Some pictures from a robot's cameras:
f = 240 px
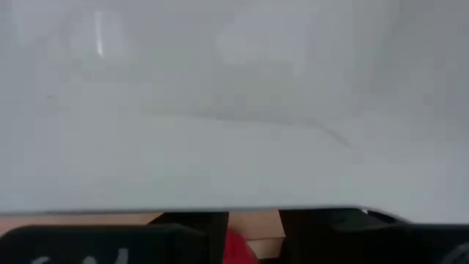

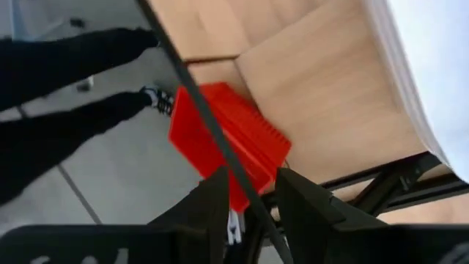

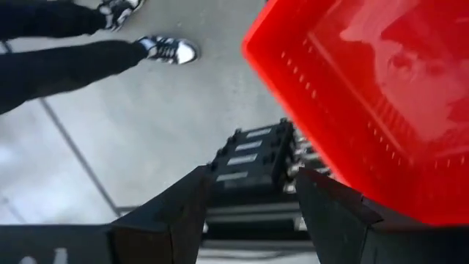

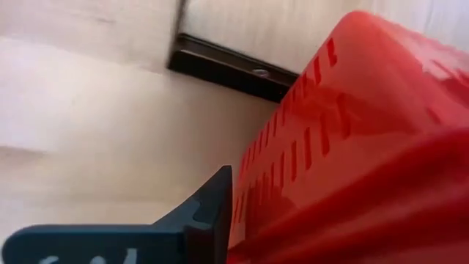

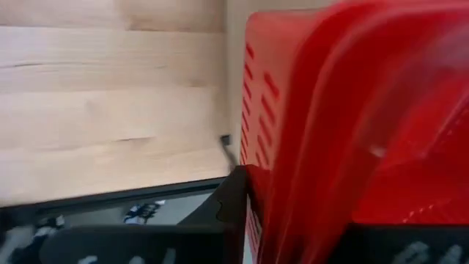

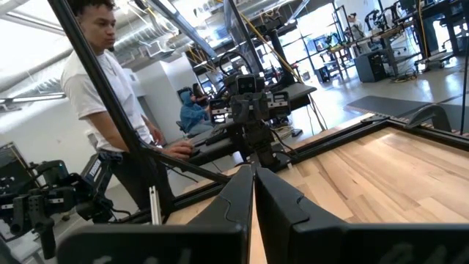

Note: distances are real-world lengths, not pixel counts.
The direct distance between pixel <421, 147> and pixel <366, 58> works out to 4.679 m.
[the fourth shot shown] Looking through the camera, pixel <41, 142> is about 0.106 m away.
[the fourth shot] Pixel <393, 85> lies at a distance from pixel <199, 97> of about 0.090 m.
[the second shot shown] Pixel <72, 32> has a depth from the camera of 1.393 m.
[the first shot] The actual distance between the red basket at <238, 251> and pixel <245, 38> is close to 0.148 m.
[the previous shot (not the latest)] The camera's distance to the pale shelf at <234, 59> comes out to 0.208 m.
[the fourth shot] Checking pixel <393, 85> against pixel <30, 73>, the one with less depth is pixel <393, 85>.
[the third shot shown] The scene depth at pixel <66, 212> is 2.210 m.
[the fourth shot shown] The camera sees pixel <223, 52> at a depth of 0.126 m.
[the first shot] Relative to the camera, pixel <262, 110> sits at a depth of 0.160 m.
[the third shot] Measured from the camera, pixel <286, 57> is 0.161 m away.
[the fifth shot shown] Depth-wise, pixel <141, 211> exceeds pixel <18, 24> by 0.092 m.
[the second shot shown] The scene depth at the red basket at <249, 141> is 0.258 m.
